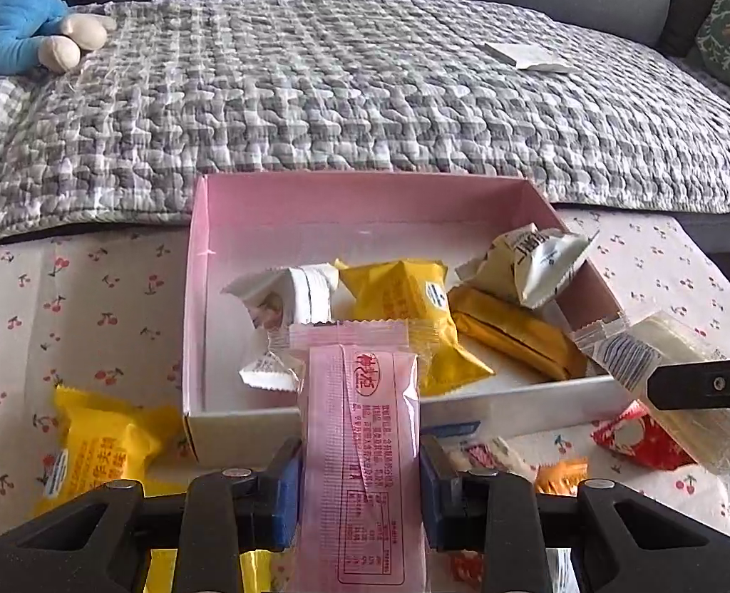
Looking through the camera, the point at x=690, y=374 is about 16.3cm away.
A straight line from the point at x=483, y=353 to the point at x=520, y=115 would be 24.7cm long.
The point at x=520, y=115 sits 45.1cm from the camera.
The distance separating the point at x=151, y=311 and the point at x=698, y=559 is roughly 32.2cm.
For the point at x=483, y=353 versus the point at x=465, y=586, the deeper object is the point at x=483, y=353.
The point at x=151, y=311 is at a depth of 32.2cm.
Between the point at x=698, y=559 and the point at x=631, y=97, the one more in the foreground is the point at x=698, y=559.
